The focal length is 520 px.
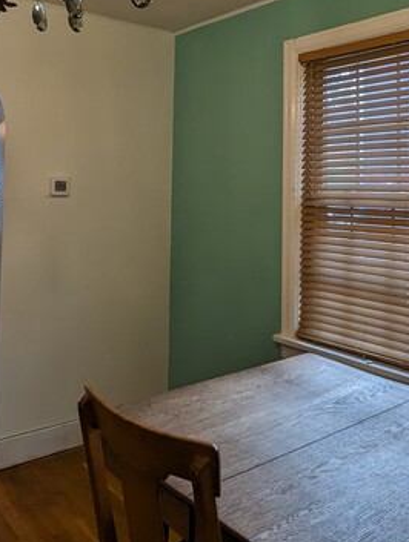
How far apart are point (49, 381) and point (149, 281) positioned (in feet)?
2.74

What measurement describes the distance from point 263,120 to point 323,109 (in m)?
0.38

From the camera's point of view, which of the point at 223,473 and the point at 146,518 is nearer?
the point at 146,518

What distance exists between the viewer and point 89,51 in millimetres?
2975

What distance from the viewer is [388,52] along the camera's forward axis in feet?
7.26

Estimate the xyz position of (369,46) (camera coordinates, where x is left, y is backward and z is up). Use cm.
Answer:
(-76, -224, 104)

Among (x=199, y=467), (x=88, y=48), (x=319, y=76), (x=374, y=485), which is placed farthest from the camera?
(x=88, y=48)

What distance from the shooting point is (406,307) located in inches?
91.5

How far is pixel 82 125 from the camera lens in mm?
3058

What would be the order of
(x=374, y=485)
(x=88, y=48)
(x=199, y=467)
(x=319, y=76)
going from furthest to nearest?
(x=88, y=48) → (x=319, y=76) → (x=374, y=485) → (x=199, y=467)

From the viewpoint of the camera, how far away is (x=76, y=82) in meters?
2.98

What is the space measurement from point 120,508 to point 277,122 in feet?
6.87

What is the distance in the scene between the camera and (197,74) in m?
3.18

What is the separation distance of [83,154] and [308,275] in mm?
1503

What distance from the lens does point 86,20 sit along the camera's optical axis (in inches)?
115

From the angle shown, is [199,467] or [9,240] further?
[9,240]

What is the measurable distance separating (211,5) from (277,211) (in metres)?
1.24

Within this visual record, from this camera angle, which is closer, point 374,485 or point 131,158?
point 374,485

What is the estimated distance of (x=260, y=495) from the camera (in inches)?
55.8

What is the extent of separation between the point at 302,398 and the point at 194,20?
229cm

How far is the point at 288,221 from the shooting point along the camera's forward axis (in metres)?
2.72

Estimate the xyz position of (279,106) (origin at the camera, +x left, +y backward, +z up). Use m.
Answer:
(-0.40, -2.69, 0.90)

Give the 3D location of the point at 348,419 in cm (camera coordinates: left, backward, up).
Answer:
(-46, -185, -45)
